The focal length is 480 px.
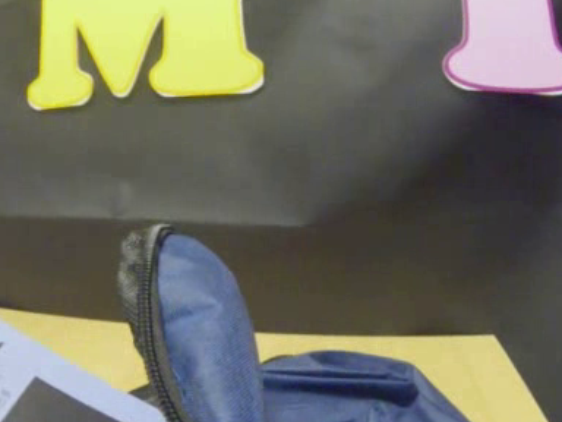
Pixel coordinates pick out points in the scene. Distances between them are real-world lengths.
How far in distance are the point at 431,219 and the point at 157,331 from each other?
47.6 centimetres

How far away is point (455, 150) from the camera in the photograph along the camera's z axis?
518 mm

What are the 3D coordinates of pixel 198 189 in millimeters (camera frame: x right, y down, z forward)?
(-101, -32, 591)

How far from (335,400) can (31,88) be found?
0.62 metres

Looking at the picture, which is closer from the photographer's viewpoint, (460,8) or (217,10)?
(460,8)

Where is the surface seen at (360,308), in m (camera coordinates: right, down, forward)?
(0.105, 0.140, 0.607)

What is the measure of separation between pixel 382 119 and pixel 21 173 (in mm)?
509

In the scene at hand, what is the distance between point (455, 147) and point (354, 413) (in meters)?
0.34

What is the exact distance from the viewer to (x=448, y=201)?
1.767ft

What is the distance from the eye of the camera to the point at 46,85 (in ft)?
2.02

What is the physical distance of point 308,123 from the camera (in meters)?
0.55

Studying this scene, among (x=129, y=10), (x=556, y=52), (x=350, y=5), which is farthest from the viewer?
(x=129, y=10)

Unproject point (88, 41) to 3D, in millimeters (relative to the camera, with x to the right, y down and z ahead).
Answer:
(-258, -274, 592)

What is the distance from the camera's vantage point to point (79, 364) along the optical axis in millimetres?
547

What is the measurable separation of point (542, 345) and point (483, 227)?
0.21m

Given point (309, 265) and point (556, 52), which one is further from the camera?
point (309, 265)

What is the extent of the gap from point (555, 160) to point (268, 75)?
0.35 metres

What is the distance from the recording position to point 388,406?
15.78 inches

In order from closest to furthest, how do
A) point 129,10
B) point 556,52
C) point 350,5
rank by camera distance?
point 556,52 < point 350,5 < point 129,10

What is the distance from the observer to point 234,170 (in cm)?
57.8

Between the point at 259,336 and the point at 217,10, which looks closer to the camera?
the point at 217,10

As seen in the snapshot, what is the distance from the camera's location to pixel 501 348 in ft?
1.88

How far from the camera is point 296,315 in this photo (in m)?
0.62
